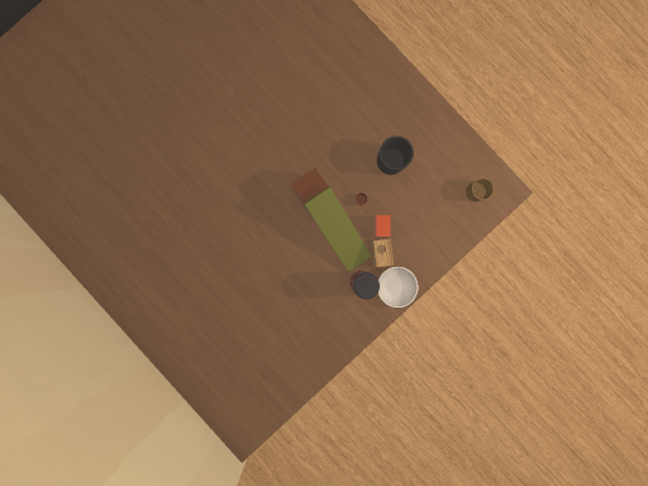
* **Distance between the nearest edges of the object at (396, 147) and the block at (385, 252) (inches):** 6.9
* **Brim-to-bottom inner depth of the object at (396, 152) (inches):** 3.2
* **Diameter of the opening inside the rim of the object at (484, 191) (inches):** 2.1
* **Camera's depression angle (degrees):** 88
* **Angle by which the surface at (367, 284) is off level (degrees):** 0
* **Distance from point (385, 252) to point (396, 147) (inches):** 11.5
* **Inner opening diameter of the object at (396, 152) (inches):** 3.1
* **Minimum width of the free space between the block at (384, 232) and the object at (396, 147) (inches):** 4.5
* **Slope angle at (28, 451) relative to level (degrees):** 90
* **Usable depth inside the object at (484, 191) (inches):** 1.8
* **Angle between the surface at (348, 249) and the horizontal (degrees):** 30
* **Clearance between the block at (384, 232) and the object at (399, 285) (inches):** 3.2
